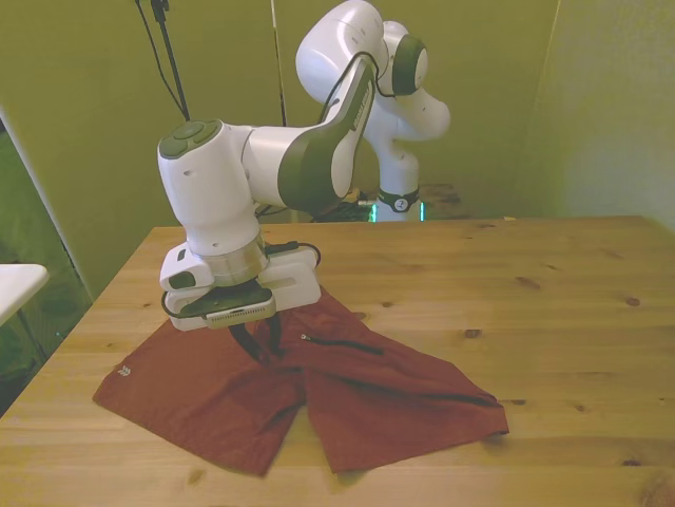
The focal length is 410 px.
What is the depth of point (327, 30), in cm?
59.0
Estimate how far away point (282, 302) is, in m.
0.549
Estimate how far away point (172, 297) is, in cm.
50.6
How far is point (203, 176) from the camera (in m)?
0.410
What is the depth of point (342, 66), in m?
0.550
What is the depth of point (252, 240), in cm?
47.8
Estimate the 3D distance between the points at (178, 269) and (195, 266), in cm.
2.4
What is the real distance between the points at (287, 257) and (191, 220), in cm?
13.2
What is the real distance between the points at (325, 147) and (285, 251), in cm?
14.7
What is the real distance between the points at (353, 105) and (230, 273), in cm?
25.5
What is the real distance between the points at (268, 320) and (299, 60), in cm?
38.1
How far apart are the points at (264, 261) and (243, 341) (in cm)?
14.8
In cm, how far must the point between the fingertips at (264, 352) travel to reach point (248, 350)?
3.1
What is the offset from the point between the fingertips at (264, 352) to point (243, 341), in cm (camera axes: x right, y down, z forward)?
-2.4, -2.4, -3.5
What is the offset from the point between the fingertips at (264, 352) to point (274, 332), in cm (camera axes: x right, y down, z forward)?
2.1, -3.7, -3.5
